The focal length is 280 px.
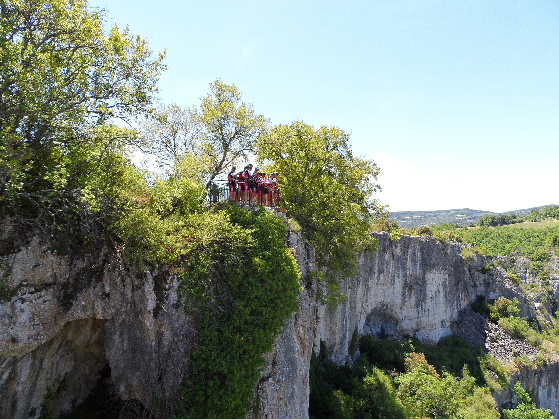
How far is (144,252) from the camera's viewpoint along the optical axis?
7422 mm

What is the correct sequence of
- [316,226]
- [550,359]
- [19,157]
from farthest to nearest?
[550,359] > [316,226] > [19,157]

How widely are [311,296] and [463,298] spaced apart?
3305 centimetres

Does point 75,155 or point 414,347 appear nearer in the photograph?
point 75,155

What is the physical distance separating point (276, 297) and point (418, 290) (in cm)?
2630

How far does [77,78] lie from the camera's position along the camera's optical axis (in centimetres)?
765

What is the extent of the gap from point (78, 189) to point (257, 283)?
5368mm

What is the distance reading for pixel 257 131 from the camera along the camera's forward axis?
14164 millimetres

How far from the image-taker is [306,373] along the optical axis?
1087cm

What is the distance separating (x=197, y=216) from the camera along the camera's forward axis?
9.33 m

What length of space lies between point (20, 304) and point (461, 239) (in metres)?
59.6

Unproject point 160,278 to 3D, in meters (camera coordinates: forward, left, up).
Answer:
(7.67, 3.25, -1.87)

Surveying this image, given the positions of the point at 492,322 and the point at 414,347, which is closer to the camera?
the point at 414,347

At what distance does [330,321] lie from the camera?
58.2ft

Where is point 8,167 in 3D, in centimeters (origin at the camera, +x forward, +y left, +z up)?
(554, 534, 83)

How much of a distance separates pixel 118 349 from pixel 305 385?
22.2 feet

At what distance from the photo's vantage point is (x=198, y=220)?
9.10m

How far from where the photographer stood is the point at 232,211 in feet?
33.4

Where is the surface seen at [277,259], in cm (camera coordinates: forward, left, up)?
(955, 7, -170)

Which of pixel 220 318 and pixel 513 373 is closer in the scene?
pixel 220 318

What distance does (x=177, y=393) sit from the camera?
6.96 meters

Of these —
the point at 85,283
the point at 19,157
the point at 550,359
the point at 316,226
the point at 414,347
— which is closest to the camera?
the point at 19,157

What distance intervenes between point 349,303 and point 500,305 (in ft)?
96.9
